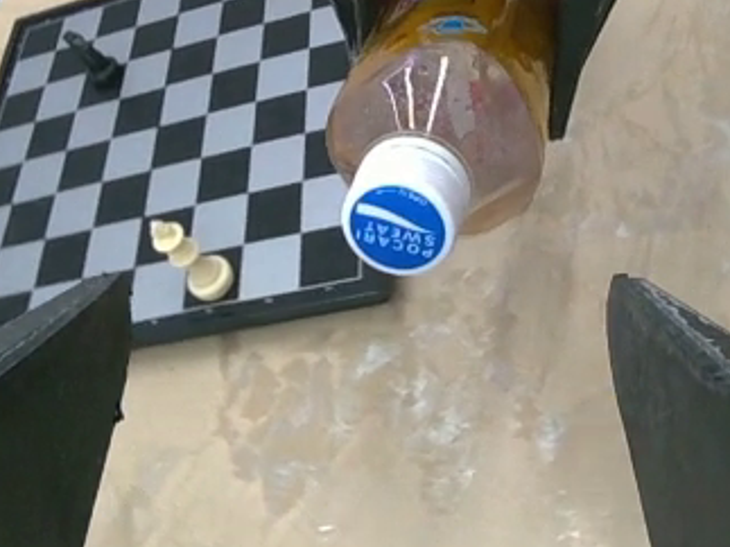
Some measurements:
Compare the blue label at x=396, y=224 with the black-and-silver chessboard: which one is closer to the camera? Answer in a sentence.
Of the blue label at x=396, y=224 and the black-and-silver chessboard, the lower depth value goes to the blue label.
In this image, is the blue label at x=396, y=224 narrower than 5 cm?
yes
